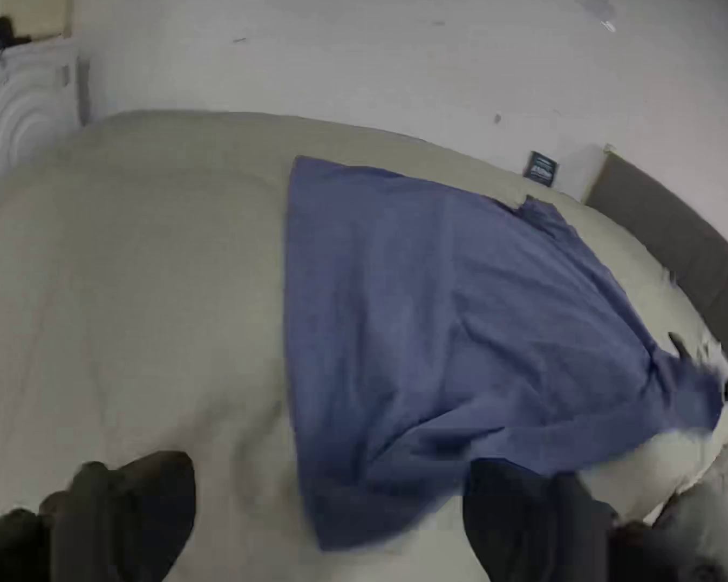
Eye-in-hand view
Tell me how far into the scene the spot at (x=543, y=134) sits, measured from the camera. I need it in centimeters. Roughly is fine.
Around 108 cm

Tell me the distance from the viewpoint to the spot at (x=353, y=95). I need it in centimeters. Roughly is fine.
Around 95 cm

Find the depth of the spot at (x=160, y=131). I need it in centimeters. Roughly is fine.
Around 48 cm

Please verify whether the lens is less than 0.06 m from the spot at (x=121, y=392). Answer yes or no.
No

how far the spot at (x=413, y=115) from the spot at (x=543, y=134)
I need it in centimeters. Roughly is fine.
Around 59 cm

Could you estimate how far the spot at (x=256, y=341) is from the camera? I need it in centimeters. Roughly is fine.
Around 18 cm

